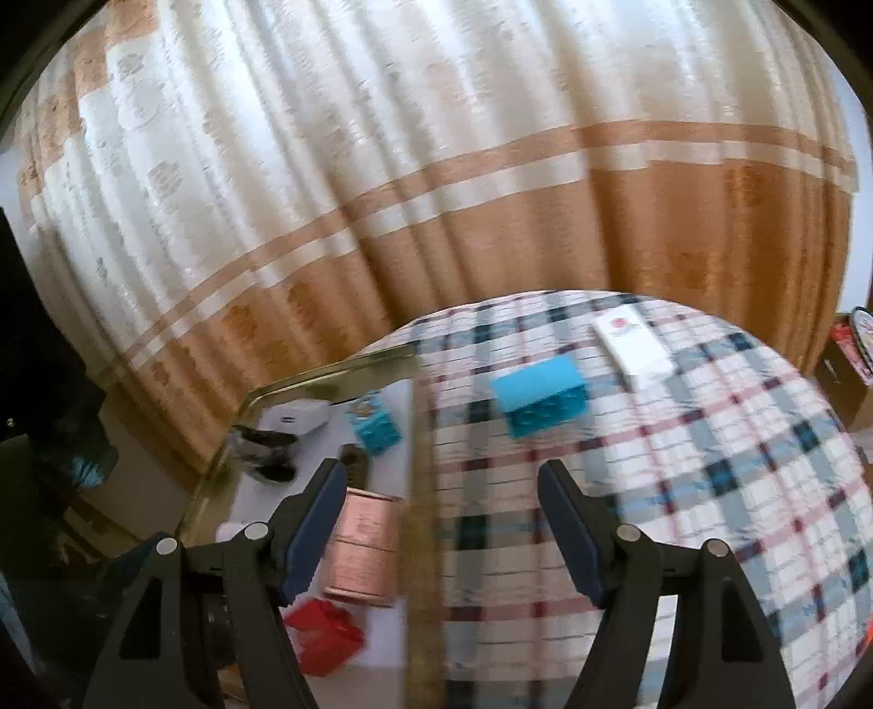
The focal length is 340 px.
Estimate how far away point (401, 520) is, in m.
0.196
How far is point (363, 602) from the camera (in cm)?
15.1
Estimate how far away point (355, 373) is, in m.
0.325
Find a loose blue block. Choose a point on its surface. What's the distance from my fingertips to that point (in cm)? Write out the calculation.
Where the fingertips would meet: at (443, 467), depth ≈ 12.9 cm
Loose blue block: at (540, 401), depth ≈ 23.0 cm
Ahead = object depth − fingertip depth = 23.0 − 12.9 = 10.1 cm
Right of the fingertips ≈ 7.0 cm
Down from the fingertips ≈ -1.8 cm
Distance = √(ahead² + right² + down²) = √(10.1² + 7.0² + (-1.8)²) = 12.4 cm
